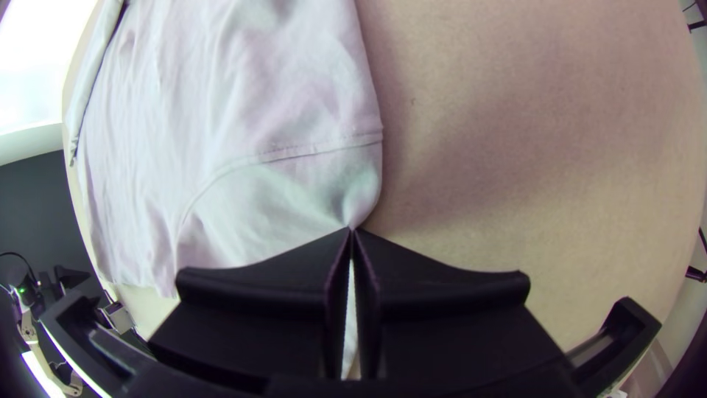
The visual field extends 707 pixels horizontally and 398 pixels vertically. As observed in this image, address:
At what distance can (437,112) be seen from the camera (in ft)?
0.306

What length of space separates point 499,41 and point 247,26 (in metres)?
0.118

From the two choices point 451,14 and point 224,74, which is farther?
point 224,74

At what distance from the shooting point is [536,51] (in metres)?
0.075

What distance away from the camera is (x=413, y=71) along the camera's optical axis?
9.3cm

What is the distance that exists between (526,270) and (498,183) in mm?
48

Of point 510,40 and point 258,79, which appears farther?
point 258,79

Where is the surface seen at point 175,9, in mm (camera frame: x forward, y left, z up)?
(124, 130, 118)

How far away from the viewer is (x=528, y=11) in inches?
2.83

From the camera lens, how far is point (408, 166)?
10.1 centimetres

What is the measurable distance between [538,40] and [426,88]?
0.057 metres

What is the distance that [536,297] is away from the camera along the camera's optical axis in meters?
0.092

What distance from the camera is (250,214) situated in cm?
12.1

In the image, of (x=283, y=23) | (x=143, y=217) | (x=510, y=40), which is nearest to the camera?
(x=510, y=40)

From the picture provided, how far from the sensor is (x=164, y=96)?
0.448 feet

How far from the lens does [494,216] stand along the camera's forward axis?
0.093m

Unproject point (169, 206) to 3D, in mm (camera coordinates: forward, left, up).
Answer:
(152, 136, -29)

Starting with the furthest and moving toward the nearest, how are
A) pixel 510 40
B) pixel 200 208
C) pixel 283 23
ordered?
pixel 200 208
pixel 283 23
pixel 510 40

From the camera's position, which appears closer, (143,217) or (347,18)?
(347,18)

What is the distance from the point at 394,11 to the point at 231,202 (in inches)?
4.80

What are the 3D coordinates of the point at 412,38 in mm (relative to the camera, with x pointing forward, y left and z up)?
(90, -24, 52)

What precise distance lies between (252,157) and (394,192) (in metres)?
0.066

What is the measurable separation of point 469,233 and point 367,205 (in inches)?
1.82
